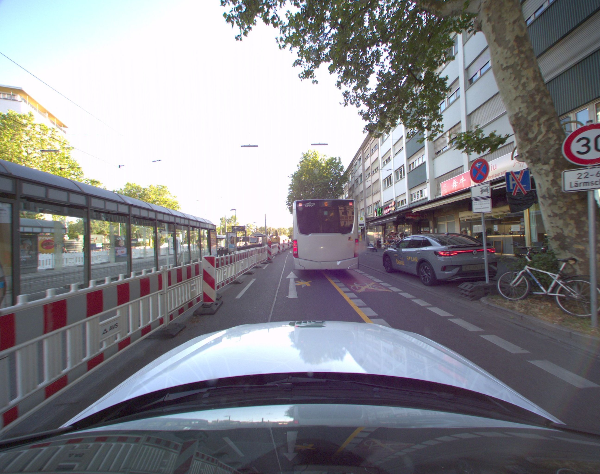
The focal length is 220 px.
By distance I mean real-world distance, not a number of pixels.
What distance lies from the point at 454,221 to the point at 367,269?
8.73 meters

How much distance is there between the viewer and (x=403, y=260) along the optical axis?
327 inches

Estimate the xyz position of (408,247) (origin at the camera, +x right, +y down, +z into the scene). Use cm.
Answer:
(380, 42, 816)

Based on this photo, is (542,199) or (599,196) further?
(599,196)

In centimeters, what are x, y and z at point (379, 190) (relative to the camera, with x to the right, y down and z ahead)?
(986, -585, 2940)

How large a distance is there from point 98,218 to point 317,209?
24.3ft

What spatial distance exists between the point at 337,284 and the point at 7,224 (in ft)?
24.0

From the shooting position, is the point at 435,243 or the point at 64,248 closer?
the point at 64,248

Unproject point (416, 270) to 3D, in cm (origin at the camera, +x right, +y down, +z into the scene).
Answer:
(376, 116, 750)

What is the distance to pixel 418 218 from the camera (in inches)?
717

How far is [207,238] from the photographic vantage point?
44.2 feet

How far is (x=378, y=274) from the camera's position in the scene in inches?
372

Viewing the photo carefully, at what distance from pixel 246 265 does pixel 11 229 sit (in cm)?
672

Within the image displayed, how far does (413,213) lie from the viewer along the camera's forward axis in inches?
717

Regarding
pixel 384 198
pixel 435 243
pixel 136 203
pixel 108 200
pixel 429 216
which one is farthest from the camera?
pixel 384 198

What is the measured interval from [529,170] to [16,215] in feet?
30.0

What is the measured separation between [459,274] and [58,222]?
9424 millimetres

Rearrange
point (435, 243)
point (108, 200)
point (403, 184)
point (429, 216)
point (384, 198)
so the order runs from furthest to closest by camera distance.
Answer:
1. point (384, 198)
2. point (403, 184)
3. point (429, 216)
4. point (435, 243)
5. point (108, 200)

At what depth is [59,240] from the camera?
4613 mm

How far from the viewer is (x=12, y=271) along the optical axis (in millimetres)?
3788

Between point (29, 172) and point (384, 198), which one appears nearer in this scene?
point (29, 172)

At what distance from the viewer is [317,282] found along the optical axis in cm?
799

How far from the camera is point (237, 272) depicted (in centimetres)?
831
